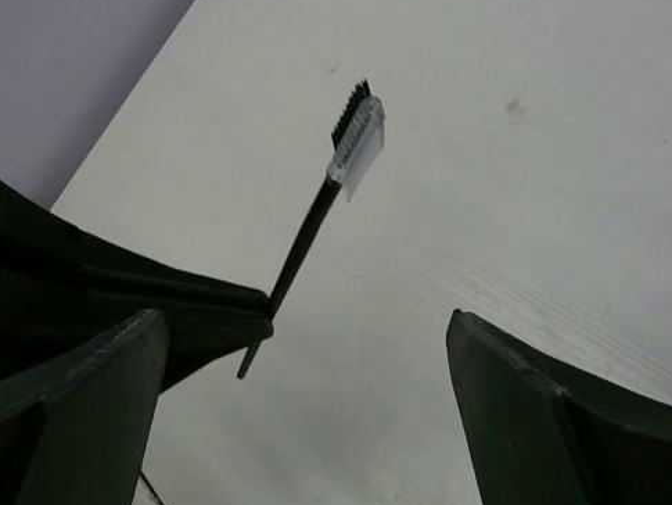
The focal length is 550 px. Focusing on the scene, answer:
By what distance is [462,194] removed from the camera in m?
0.429

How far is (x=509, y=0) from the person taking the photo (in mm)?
470

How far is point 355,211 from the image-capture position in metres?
0.471

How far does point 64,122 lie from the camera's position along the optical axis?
70.6cm

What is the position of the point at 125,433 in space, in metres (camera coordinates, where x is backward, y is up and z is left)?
(-0.114, -0.039, 0.045)

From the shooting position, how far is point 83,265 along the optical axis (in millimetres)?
195

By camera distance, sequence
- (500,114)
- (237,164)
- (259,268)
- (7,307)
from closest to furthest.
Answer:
(7,307), (500,114), (259,268), (237,164)

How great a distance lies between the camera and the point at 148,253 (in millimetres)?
577

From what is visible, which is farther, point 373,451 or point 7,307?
point 373,451

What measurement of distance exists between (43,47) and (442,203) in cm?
53.3

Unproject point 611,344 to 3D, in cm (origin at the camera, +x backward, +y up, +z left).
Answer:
(-34.8, -5.7, -17.1)

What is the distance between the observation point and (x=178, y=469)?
0.468 m

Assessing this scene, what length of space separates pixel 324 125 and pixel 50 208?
45.8 cm

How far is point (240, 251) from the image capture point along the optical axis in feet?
1.695

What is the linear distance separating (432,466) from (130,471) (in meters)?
0.294

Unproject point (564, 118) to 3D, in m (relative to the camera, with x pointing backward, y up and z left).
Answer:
(-0.412, 0.099, -0.169)

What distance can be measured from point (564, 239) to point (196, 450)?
340 millimetres

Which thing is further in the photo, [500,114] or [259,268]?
[259,268]

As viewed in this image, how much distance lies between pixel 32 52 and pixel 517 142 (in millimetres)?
573

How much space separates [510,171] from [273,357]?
0.789 feet

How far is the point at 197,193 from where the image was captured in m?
0.572

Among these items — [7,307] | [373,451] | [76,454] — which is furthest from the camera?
[373,451]

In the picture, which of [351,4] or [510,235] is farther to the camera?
[351,4]
